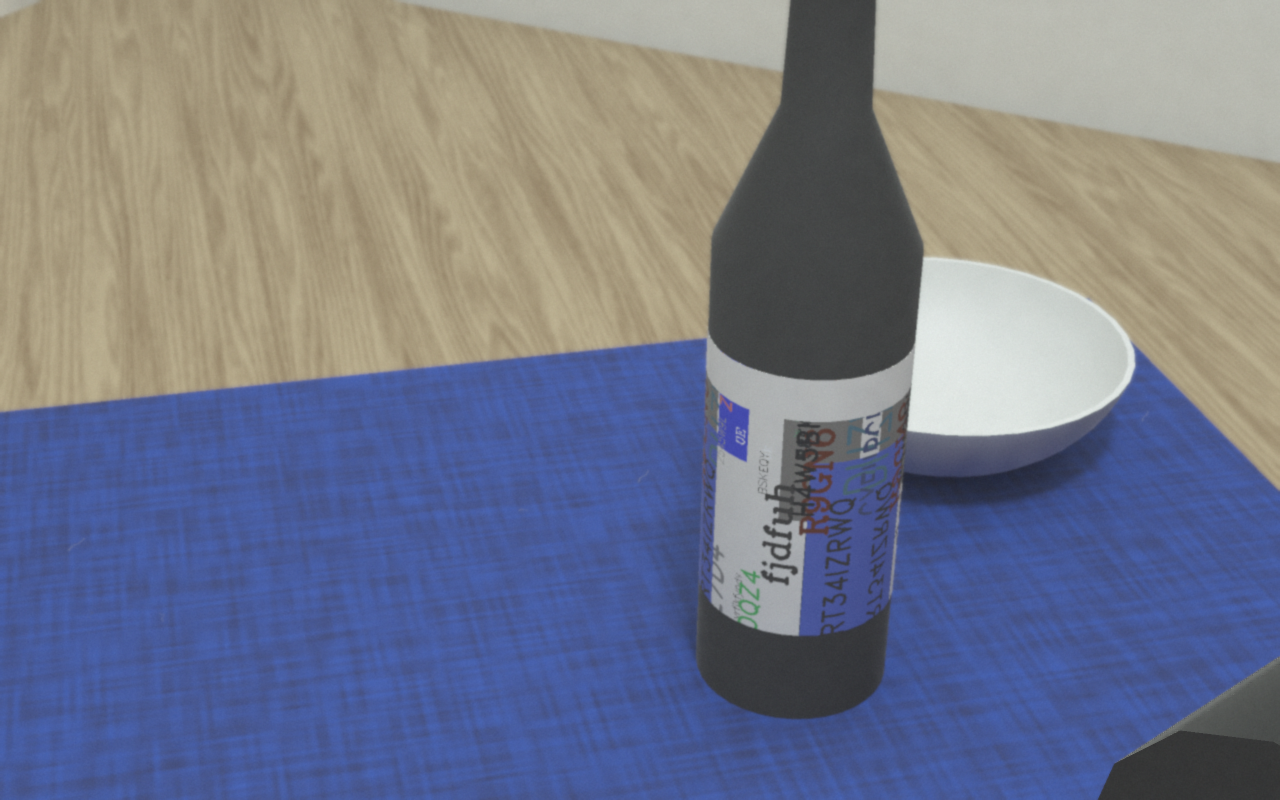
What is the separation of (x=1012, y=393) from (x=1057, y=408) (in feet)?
0.101

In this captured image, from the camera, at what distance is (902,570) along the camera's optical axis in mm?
855

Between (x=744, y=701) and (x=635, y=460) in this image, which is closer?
(x=744, y=701)

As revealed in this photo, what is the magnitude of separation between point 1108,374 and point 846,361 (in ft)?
0.959

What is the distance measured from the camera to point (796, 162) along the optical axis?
0.672 metres

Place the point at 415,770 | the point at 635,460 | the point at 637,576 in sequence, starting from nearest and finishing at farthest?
the point at 415,770 < the point at 637,576 < the point at 635,460

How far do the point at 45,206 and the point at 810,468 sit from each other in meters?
2.325

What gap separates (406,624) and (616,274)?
1867mm

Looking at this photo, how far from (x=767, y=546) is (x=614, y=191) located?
2206 millimetres

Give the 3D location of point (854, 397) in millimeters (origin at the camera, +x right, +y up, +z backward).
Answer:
(76, 1, -698)

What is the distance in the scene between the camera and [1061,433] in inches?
34.41

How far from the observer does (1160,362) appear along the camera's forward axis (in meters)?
2.469

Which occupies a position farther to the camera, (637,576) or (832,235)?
(637,576)

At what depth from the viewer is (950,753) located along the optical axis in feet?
2.459

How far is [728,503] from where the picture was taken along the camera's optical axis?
73.3 centimetres

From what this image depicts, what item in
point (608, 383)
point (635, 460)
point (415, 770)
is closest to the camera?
point (415, 770)

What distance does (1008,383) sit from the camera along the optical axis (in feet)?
3.234

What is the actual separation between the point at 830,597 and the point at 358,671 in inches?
7.59

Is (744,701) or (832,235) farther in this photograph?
(744,701)

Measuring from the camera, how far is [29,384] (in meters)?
2.377

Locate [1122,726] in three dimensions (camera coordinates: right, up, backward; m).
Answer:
(0.187, -0.126, -0.765)

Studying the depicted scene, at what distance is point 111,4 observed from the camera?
3606mm

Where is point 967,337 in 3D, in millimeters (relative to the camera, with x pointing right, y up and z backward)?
(167, 32, -1006)
